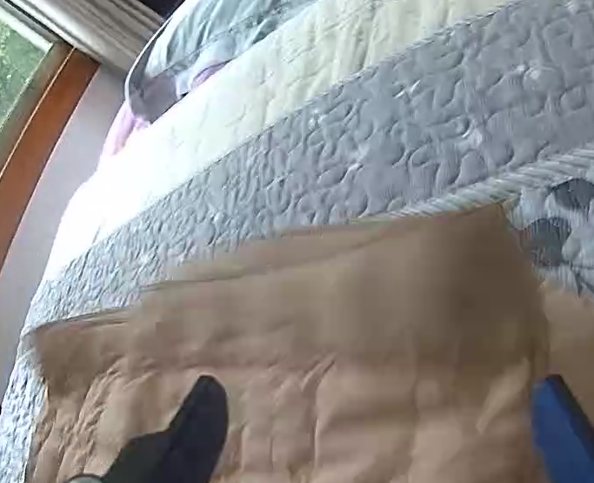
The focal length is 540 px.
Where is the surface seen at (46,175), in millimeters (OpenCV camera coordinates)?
(-893, -233, 1744)

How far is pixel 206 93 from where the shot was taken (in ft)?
2.331

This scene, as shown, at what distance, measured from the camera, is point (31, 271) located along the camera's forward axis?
1.623 meters

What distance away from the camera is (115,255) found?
669mm

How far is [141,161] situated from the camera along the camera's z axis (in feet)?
2.581

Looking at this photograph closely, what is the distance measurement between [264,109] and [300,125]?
0.328 feet

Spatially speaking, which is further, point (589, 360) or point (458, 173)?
point (458, 173)

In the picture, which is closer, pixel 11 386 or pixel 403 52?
pixel 403 52

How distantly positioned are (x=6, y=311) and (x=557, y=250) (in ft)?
5.537

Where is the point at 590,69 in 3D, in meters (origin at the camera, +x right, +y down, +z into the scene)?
(0.166, -0.102, 0.264)

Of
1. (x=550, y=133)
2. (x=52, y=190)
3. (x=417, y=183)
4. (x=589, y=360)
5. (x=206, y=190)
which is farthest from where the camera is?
(x=52, y=190)

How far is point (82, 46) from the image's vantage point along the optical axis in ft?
6.258

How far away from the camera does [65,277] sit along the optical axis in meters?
0.799

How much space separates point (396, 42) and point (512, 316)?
0.313m

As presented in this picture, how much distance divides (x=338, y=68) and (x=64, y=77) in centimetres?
176.4

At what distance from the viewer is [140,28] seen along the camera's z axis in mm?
1979

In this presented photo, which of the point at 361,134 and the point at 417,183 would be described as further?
the point at 361,134

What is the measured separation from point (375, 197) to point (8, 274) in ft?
5.195

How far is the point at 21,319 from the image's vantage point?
1556 millimetres

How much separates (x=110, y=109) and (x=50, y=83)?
271mm

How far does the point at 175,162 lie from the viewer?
0.670 metres

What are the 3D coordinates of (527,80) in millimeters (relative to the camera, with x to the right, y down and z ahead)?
(139, -101, 297)

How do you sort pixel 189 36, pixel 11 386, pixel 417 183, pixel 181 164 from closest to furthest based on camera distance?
pixel 417 183, pixel 181 164, pixel 11 386, pixel 189 36
